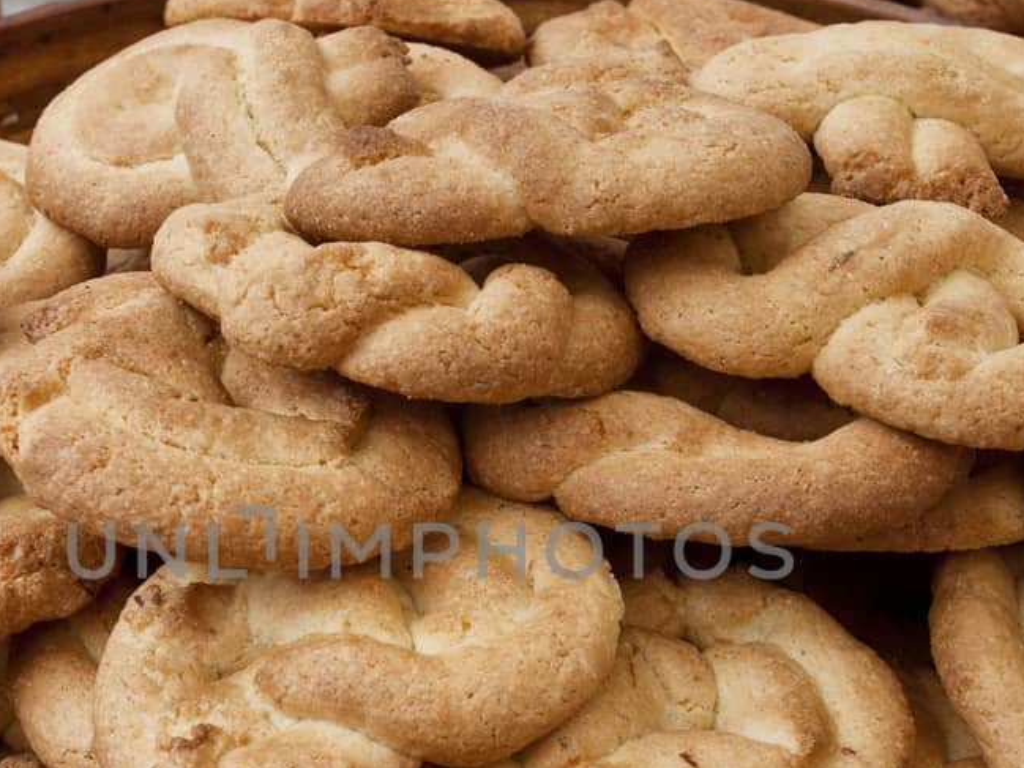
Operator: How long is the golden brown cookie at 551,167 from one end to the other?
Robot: 0.109 m.
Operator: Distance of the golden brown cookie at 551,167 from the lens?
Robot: 0.544 m.
